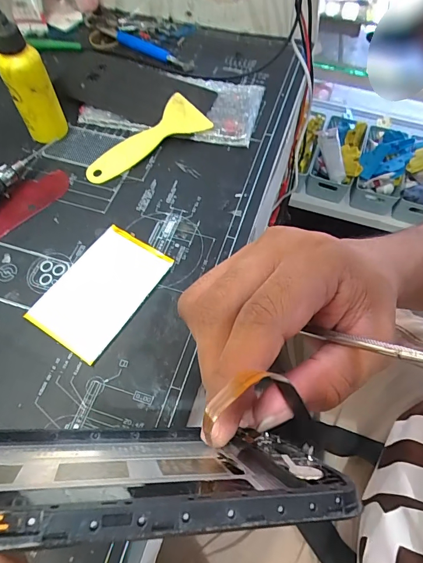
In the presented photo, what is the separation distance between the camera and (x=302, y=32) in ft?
1.274

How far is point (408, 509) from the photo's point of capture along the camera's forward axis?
26.2 centimetres

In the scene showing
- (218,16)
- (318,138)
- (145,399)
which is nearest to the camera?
(145,399)

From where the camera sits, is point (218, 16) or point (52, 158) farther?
point (218, 16)

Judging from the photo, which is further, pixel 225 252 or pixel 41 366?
pixel 225 252

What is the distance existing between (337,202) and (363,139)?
0.187 metres

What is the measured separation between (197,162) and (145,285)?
0.447ft

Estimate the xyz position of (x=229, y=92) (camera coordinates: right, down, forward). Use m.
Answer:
(0.019, -0.191, 0.380)

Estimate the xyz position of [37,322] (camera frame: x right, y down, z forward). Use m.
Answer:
(-0.124, 0.029, 0.269)

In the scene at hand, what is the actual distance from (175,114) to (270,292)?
0.892ft

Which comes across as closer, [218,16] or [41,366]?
[41,366]

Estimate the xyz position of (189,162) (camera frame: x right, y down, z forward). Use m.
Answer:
(-0.020, -0.111, 0.349)

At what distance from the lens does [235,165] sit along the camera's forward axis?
350 millimetres

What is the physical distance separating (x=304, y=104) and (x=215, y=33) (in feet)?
0.437

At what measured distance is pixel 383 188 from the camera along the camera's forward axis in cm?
90.7

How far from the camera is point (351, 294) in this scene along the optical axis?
16.6 cm

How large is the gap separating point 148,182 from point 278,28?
0.245 metres

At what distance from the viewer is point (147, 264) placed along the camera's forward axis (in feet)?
0.970

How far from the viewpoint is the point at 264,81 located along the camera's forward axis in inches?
16.21

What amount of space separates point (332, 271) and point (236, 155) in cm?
23.0

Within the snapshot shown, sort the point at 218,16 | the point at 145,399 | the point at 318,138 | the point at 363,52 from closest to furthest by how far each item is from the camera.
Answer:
the point at 145,399, the point at 218,16, the point at 363,52, the point at 318,138

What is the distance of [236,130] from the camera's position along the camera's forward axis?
1.166 ft

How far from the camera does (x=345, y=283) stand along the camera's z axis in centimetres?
16.3
